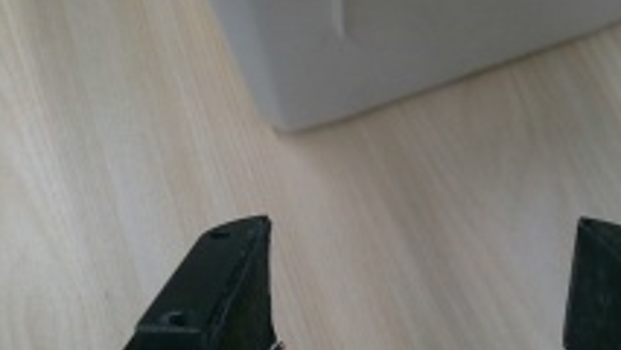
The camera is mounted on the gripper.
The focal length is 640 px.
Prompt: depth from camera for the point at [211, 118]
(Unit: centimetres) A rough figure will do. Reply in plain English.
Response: The depth of the point at [211, 118] is 24 centimetres.

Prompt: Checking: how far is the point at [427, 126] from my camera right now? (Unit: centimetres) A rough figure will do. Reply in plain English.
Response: The point at [427, 126] is at a depth of 24 centimetres.

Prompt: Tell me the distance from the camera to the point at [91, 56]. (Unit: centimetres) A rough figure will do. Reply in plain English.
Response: The point at [91, 56] is at a depth of 26 centimetres.

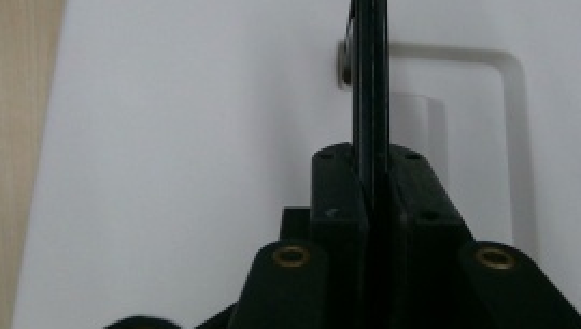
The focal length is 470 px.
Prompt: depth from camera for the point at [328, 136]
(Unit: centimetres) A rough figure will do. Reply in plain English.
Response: The depth of the point at [328, 136] is 13 centimetres.

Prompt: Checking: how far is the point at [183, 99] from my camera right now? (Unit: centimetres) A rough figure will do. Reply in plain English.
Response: The point at [183, 99] is at a depth of 13 centimetres.

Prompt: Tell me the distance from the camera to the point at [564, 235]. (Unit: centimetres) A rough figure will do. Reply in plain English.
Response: The point at [564, 235] is at a depth of 13 centimetres.

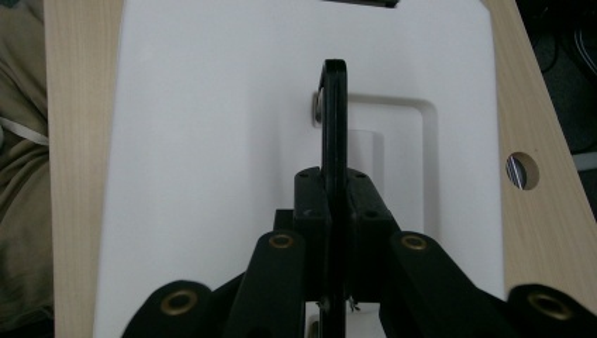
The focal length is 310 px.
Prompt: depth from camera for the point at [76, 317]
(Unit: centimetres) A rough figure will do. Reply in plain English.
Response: The depth of the point at [76, 317] is 26 centimetres.

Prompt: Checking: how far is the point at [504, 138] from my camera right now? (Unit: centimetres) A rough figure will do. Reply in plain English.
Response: The point at [504, 138] is at a depth of 39 centimetres.

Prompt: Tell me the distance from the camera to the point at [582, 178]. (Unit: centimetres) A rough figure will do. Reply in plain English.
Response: The point at [582, 178] is at a depth of 130 centimetres.

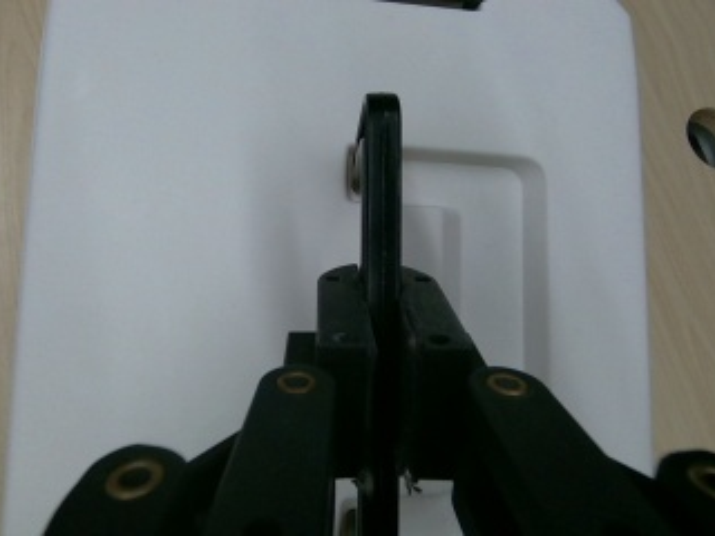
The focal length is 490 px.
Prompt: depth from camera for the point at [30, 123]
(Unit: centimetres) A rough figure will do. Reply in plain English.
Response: The depth of the point at [30, 123] is 26 centimetres.

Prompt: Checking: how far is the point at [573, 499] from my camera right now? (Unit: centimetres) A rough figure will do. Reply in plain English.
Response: The point at [573, 499] is at a depth of 5 centimetres.

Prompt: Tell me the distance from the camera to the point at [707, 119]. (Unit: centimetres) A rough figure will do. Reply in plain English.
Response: The point at [707, 119] is at a depth of 39 centimetres.

